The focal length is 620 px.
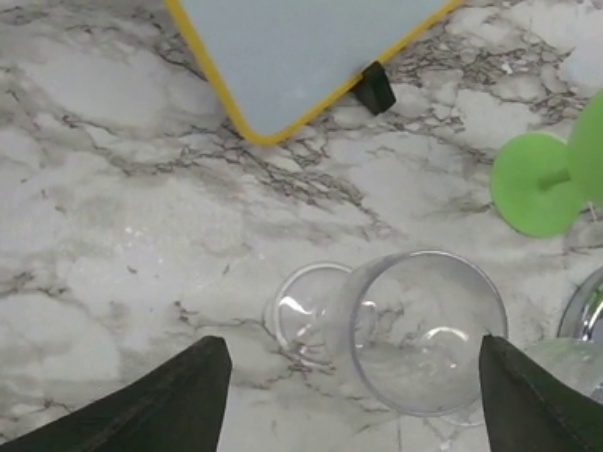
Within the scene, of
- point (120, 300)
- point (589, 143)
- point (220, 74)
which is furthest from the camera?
point (120, 300)

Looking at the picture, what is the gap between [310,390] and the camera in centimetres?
39.0

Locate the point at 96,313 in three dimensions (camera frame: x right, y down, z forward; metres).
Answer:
(-0.121, 0.053, 0.381)

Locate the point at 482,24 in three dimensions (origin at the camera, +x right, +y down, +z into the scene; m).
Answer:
(0.129, -0.143, 0.434)

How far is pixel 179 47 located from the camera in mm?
405

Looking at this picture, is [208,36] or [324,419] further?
[324,419]

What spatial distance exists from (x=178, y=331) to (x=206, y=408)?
0.261m

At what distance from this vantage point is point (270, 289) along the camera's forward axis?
1.295ft

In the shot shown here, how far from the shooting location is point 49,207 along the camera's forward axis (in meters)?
0.385

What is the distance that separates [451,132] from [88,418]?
364mm

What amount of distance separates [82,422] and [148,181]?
309mm

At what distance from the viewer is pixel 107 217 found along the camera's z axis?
388 mm

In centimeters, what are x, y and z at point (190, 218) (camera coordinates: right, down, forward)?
(-6.7, -0.4, 39.4)

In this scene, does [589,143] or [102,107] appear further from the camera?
[102,107]

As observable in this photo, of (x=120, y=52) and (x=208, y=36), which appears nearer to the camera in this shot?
(x=208, y=36)

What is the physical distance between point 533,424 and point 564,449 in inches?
0.64

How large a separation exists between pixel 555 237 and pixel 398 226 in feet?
0.386

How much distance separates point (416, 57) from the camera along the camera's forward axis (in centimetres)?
42.5

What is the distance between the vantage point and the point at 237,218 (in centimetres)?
39.7

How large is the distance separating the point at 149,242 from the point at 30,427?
12.7 centimetres

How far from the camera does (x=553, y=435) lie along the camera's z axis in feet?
0.272

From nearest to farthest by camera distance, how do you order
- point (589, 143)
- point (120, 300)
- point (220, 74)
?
point (589, 143) → point (220, 74) → point (120, 300)

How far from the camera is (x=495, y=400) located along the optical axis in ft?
0.413
